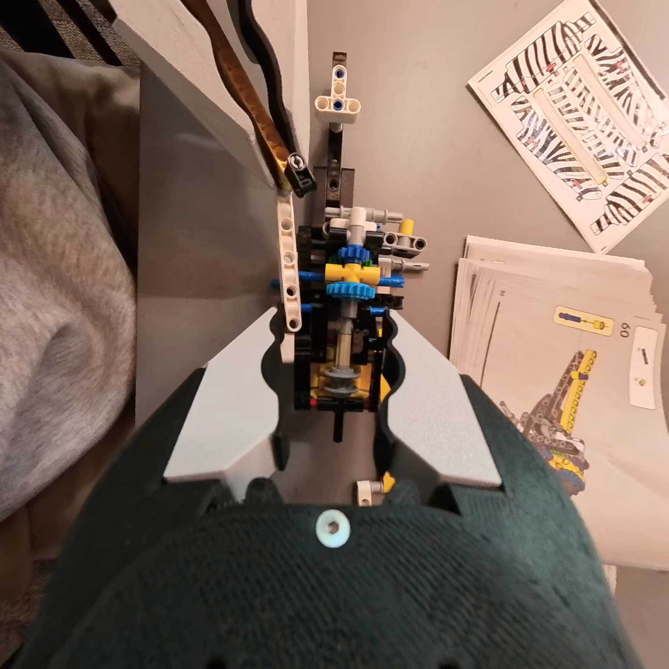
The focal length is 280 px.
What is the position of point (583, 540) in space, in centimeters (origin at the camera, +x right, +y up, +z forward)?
(4.6, -3.8, 5.2)

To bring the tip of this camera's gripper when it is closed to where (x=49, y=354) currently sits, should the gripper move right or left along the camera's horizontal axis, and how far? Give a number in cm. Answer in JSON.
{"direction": "left", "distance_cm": 15.4}

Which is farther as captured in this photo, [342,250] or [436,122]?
[436,122]

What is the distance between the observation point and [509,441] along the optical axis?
70 mm

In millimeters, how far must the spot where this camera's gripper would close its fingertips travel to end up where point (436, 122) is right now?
141

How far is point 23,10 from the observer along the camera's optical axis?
257 millimetres

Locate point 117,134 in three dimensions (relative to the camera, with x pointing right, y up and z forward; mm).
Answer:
(-160, 147, 206)

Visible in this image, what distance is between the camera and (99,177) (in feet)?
0.640

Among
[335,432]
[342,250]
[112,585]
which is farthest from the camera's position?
[335,432]

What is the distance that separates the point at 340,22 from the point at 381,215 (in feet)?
0.448

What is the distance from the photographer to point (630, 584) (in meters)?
0.194

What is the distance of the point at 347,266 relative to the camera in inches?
5.00

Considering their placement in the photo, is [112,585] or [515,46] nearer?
[112,585]

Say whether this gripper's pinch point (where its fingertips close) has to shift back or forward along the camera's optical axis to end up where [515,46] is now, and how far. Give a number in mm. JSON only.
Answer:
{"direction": "forward", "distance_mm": 30}

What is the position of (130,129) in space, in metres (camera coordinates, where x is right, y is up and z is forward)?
(-0.151, 0.152, 0.208)

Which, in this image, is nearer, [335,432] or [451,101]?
[335,432]

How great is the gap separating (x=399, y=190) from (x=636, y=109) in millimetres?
172

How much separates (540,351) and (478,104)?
16.6 centimetres

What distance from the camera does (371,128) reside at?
17.8 cm

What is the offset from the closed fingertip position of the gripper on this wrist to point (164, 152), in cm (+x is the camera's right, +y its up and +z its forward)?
(-10.3, 9.6, 1.7)

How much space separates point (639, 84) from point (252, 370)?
30.9cm

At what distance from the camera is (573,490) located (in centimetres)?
16.4

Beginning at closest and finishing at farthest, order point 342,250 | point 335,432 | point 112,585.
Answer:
1. point 112,585
2. point 342,250
3. point 335,432

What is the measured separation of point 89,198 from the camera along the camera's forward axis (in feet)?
0.528

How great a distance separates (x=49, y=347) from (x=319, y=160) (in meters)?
0.185

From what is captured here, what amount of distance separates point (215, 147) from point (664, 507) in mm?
339

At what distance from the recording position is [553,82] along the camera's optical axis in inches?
7.26
